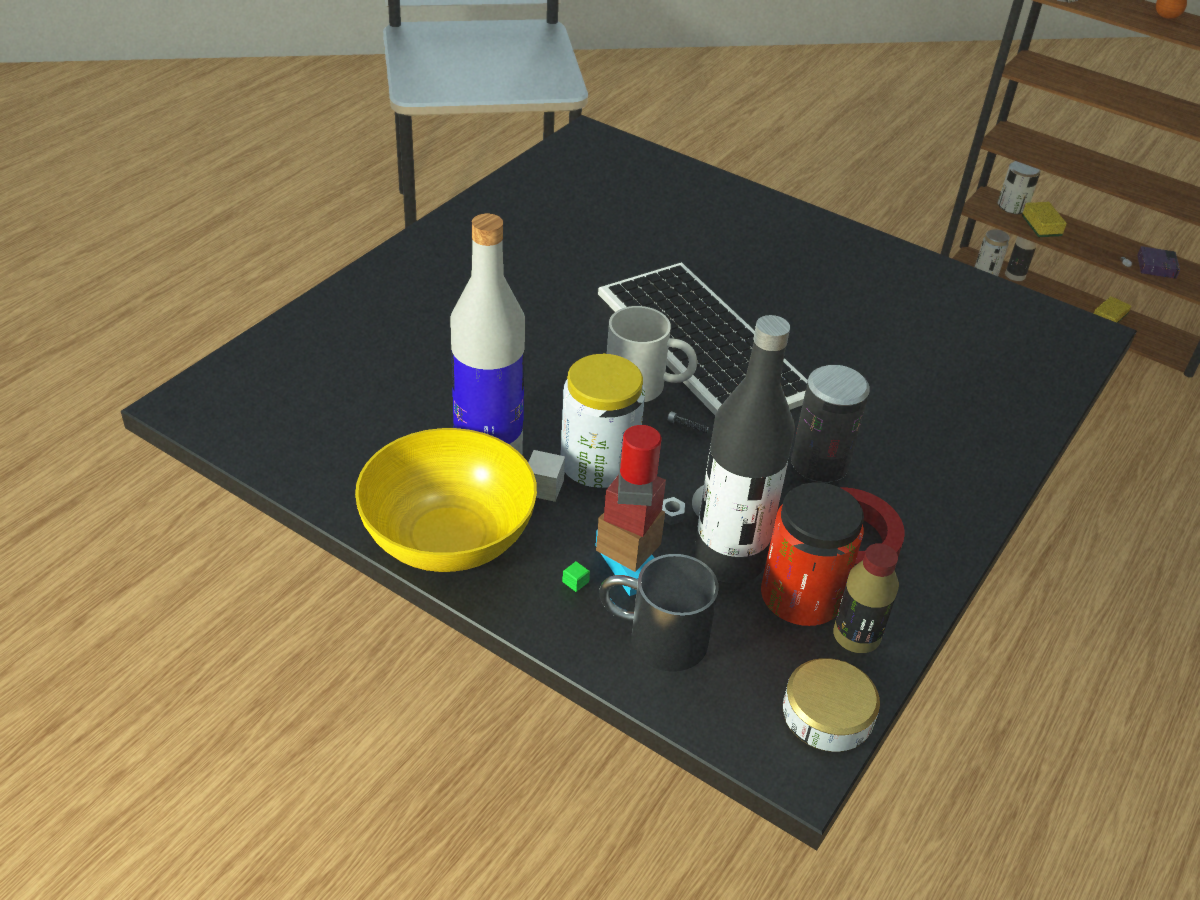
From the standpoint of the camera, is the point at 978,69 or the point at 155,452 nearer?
the point at 155,452

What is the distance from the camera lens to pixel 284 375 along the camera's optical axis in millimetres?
1480

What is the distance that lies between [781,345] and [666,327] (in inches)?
14.47

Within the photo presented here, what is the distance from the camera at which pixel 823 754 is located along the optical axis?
3.726 ft

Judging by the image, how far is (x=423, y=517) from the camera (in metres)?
1.318

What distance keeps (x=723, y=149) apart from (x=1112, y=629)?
182.2 cm

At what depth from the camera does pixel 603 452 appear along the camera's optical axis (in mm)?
1328

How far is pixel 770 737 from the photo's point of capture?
1.146 m

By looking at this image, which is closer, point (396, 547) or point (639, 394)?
point (396, 547)

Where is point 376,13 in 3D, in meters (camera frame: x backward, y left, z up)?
(-3.801, 0.678, 1.325)

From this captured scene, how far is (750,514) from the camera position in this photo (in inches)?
47.74

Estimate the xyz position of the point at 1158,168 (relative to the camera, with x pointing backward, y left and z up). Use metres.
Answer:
(-3.640, -1.623, 0.818)

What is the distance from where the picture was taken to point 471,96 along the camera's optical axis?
276.2cm

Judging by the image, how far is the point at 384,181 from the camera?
334.8 cm

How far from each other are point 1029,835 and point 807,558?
1103 mm

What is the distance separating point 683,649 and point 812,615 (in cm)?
14.3

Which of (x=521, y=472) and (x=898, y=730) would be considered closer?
(x=521, y=472)

